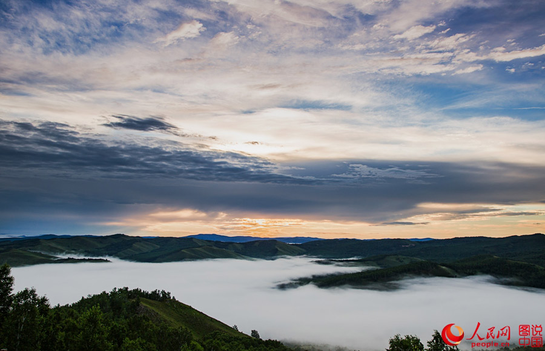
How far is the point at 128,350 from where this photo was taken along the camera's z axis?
7125 centimetres

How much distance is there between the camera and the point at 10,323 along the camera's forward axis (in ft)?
199

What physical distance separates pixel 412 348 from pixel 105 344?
58.8 metres

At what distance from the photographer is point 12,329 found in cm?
6062

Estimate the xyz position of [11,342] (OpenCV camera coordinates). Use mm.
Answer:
(-44743, 28619, 60406)

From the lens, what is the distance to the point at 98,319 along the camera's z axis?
73.2 meters

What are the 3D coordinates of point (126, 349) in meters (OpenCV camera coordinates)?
(-29.64, 35.22, 71.50)

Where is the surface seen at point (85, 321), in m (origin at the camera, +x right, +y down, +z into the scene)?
(-40.14, 31.26, 75.56)

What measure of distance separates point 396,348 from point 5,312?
71.0 meters

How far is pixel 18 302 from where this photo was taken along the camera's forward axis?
63.2m

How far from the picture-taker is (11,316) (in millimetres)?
62344

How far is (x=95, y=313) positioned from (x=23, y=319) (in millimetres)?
15042

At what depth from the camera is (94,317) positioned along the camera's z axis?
240 ft

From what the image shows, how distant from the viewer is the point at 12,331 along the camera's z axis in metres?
60.5

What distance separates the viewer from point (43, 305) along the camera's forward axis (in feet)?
231
